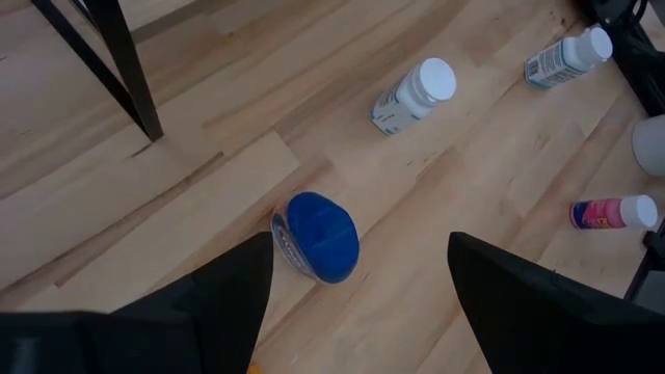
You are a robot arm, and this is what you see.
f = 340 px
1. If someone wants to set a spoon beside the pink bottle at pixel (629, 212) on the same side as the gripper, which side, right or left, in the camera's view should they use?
Left
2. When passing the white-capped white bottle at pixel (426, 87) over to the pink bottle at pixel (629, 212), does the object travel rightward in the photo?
Yes
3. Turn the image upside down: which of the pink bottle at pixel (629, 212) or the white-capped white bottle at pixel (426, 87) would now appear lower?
The white-capped white bottle
